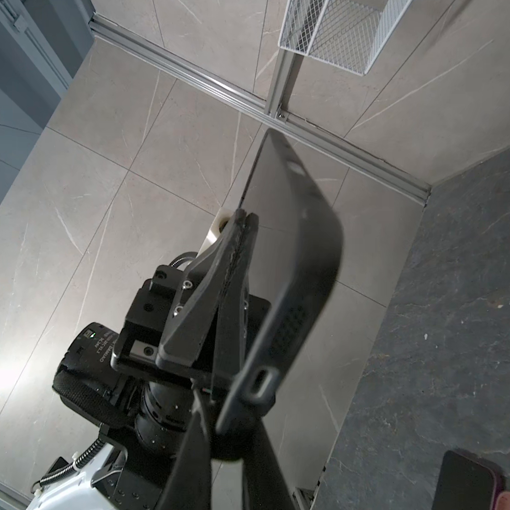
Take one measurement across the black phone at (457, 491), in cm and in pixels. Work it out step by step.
True size: about 6.4 cm
Edge pixels: (436, 486), (494, 500)
Size in the image = sqrt((494 - 436)^2 + (500 - 486)^2) = 60 px
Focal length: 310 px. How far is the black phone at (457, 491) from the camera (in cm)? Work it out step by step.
Depth = focal length * true size / size in the image = 310 * 6.4 / 60 = 33.1 cm
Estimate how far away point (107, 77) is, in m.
0.811
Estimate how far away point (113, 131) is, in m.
0.793
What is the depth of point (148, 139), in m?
0.792
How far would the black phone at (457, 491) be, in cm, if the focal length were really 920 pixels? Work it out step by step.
Depth = focal length * true size / size in the image = 920 * 6.4 / 60 = 98.1 cm
